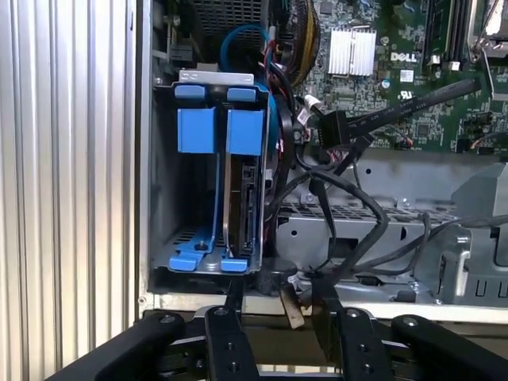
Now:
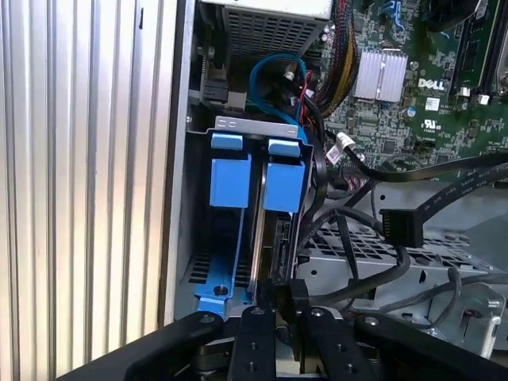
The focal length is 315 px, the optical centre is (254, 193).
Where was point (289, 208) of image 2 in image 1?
[251, 151]
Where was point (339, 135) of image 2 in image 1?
[306, 97]
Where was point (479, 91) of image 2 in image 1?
[450, 59]
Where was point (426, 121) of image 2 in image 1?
[402, 93]
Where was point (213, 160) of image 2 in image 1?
[179, 110]
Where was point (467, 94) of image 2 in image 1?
[437, 61]
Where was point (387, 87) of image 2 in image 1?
[359, 62]
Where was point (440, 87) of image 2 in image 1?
[413, 59]
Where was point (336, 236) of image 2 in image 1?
[321, 207]
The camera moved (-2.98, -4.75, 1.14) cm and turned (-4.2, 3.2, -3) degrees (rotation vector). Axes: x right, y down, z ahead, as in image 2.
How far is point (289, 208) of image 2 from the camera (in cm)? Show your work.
Same point in image 1: (251, 151)
Lens distortion: small
Without the rotation = (251, 151) rotated by (4.2, -3.2, 3) degrees = (236, 127)
Parallax in y = 127 − 208 = -81 px
Pixels from centre = 127 − 193 = -66 px
Depth = (focal length × move down − pixels from centre × move ahead) / parallax = (315 × (-4.75) − (-66) × 1.14) / (-81) = (-1496.25 − (-75.24)) / (-81) = -1421.01 / (-81) = 17.5 cm
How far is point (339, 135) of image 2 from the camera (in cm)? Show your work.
Same point in image 1: (306, 97)
Lens distortion: small
Without the rotation = (306, 97) rotated by (4.2, -3.2, 3) degrees = (295, 75)
Parallax in y = 75 − 135 = -60 px
Pixels from centre = 75 − 193 = -118 px
Depth = (focal length × move down − pixels from centre × move ahead) / parallax = (315 × (-4.75) − (-118) × 1.14) / (-60) = (-1496.25 − (-134.52)) / (-60) = -1361.73 / (-60) = 22.7 cm
